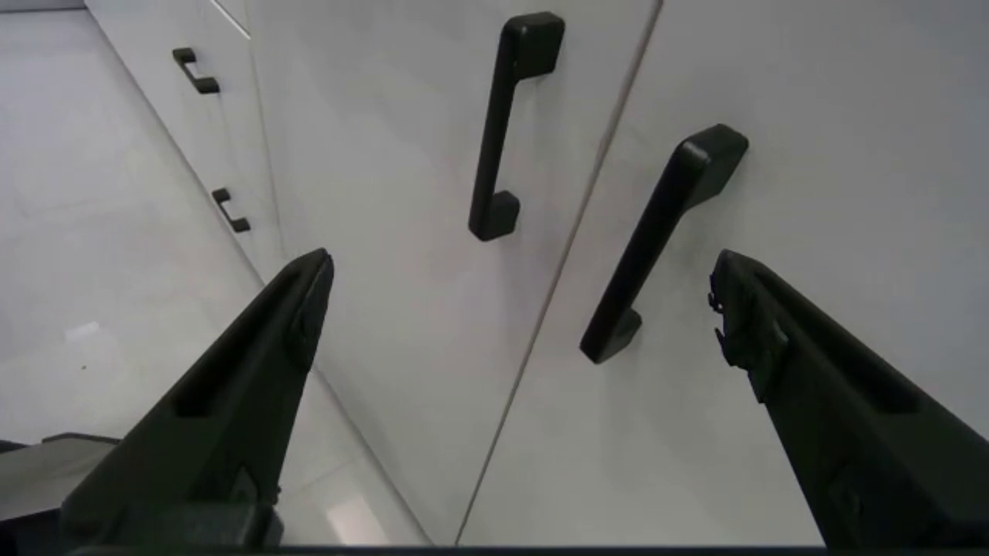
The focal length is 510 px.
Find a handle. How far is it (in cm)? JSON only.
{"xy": [705, 159], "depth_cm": 12.3}
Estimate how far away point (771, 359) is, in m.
0.092
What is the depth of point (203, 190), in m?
1.061
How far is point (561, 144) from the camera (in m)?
0.188
